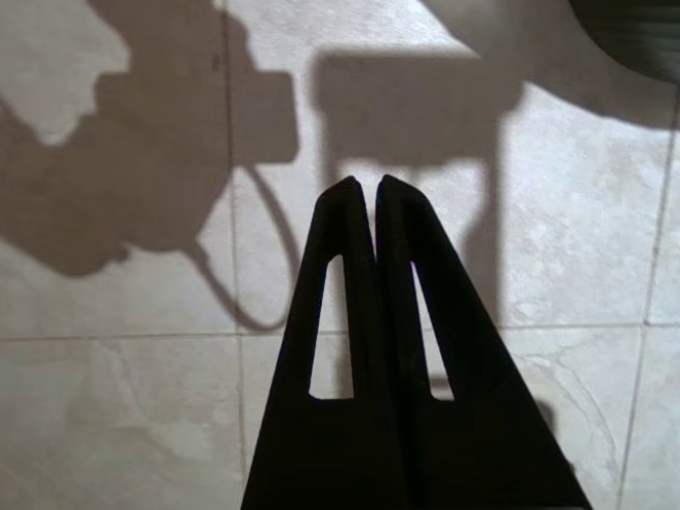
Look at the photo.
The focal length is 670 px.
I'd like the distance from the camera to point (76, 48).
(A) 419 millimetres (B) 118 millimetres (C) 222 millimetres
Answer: (A)
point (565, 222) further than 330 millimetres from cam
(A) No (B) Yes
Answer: (B)
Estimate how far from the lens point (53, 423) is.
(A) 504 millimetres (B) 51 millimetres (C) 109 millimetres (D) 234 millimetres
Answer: (A)
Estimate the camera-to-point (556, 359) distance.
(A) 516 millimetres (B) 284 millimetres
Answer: (A)
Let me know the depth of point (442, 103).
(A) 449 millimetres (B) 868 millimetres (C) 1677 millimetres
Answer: (A)
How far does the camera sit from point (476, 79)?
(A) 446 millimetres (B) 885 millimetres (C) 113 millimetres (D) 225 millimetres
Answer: (A)
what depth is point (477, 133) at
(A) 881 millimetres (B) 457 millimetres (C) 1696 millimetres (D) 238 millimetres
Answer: (B)
